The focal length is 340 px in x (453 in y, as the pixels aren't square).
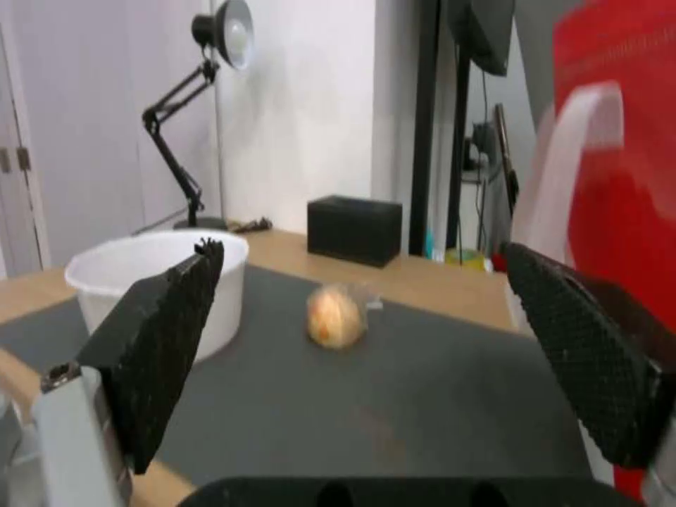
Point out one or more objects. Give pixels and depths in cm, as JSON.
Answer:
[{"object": "bowl", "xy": [130, 259], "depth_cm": 53.3}, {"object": "lump bag", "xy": [337, 317], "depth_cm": 46.6}]

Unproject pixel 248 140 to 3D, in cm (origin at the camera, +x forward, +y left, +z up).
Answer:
(105.3, 27.7, 26.0)

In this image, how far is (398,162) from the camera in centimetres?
100.6

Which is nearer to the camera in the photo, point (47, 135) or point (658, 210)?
point (658, 210)

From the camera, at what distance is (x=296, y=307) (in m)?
0.60

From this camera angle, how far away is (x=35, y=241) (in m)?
1.05

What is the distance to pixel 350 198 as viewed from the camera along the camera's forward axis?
884 mm

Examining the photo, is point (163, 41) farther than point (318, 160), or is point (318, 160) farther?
point (163, 41)

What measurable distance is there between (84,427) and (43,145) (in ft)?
4.25

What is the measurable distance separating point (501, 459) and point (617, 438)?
29.4 centimetres

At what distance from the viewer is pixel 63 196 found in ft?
3.49

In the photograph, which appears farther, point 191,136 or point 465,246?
point 465,246

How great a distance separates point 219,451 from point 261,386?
0.288 feet

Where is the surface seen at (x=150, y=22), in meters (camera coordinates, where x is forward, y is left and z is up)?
(1.140, 0.633, 0.581)

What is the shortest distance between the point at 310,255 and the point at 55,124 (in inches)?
34.17

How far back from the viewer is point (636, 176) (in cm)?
17.3

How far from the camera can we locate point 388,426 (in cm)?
36.5

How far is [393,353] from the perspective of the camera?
1.564 feet
